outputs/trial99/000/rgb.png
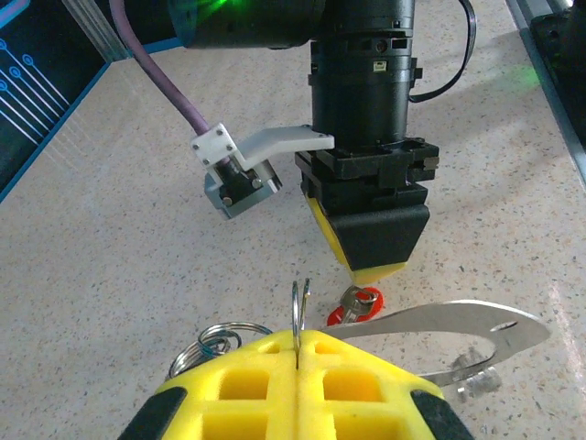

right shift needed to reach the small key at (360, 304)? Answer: Yes.
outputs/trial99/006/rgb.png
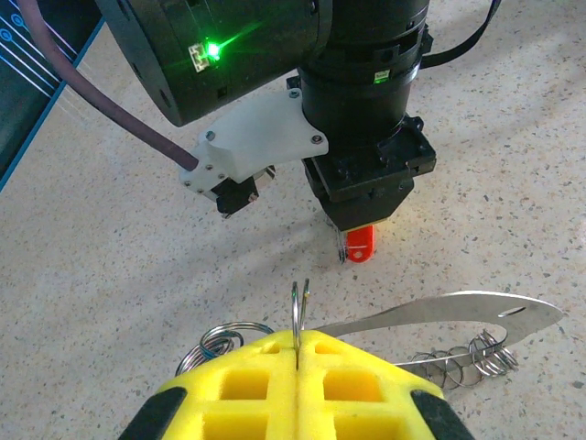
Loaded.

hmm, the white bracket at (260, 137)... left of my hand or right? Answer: Left.
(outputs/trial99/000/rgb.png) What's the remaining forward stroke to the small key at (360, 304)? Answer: 14.5 centimeters.
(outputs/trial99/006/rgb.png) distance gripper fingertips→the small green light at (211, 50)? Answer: 8.6 centimeters.
